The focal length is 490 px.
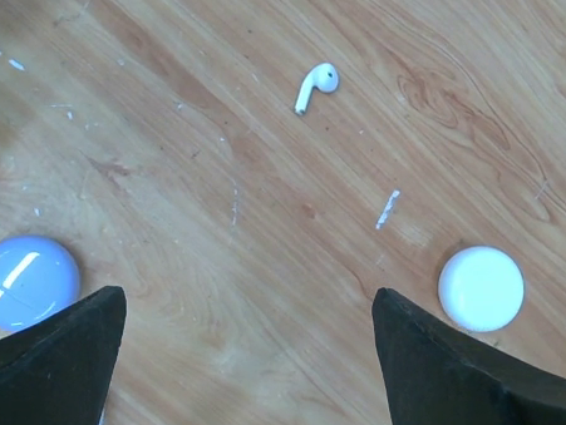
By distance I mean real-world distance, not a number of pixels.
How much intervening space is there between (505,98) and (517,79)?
0.050ft

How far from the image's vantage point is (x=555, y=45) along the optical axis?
1.052 ft

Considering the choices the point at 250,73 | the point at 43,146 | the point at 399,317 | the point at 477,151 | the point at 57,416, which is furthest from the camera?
the point at 477,151

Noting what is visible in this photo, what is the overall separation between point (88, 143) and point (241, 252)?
0.10 meters

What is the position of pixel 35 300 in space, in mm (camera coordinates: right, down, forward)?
(-121, 43, 232)

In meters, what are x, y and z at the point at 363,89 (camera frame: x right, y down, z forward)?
(0.047, -0.072, 0.294)

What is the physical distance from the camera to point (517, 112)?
1.023ft

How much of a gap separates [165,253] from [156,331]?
0.04m

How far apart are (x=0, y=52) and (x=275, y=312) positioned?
8.07 inches

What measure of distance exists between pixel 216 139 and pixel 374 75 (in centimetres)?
10.2

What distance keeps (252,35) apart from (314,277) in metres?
0.14

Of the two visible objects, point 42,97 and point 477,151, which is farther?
point 477,151

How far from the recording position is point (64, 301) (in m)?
0.24

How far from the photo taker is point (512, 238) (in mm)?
305

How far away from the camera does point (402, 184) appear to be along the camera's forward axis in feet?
0.96

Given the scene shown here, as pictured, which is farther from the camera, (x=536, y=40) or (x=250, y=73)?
(x=536, y=40)

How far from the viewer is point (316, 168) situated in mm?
285

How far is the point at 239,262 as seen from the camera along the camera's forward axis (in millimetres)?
273

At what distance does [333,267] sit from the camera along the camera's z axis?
0.927 feet

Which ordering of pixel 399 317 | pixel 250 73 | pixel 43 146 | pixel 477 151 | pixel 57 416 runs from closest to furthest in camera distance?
1. pixel 57 416
2. pixel 399 317
3. pixel 43 146
4. pixel 250 73
5. pixel 477 151

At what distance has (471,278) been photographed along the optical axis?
0.28 meters

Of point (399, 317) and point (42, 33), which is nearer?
point (399, 317)

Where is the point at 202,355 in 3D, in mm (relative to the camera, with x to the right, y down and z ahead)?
(-44, 79, 265)
